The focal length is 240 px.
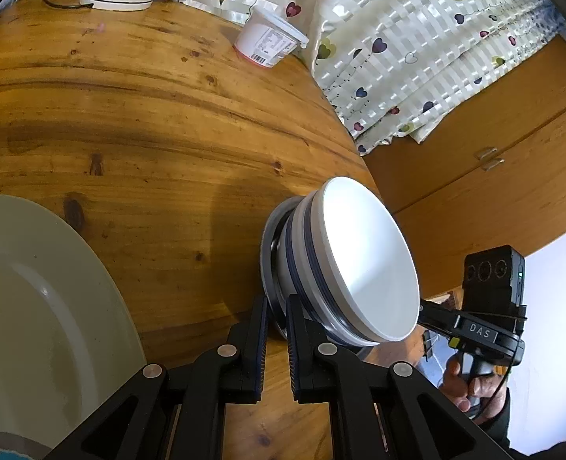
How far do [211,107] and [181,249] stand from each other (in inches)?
6.32

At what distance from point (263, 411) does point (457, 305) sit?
136.2 centimetres

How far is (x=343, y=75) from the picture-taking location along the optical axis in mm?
742

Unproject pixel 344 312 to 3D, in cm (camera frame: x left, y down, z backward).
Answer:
(-3.0, 4.0, -11.1)

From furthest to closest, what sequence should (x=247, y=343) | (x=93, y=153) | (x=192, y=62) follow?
1. (x=192, y=62)
2. (x=93, y=153)
3. (x=247, y=343)

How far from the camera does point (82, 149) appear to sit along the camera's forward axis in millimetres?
117

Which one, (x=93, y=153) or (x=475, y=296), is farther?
(x=475, y=296)

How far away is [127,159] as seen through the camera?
140 millimetres

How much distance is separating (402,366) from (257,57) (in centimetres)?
44.4

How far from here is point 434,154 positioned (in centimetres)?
85.5

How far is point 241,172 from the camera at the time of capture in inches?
8.28

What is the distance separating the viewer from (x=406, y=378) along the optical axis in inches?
2.29

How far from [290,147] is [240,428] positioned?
0.929ft

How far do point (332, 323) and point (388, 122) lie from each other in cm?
99.8

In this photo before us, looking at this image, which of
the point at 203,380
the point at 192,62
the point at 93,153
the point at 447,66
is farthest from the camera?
the point at 447,66

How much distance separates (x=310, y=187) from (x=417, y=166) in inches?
34.44

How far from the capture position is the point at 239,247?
175 millimetres

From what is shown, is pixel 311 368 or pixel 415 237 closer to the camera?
pixel 311 368

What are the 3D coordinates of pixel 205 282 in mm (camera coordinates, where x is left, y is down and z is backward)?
(49, 33, -146)

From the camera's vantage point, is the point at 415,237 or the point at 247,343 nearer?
the point at 247,343

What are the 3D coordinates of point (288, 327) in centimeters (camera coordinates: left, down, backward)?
(-0.2, 4.2, -9.8)

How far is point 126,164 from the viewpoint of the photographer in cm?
13.8

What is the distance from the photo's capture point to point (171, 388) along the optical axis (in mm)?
59
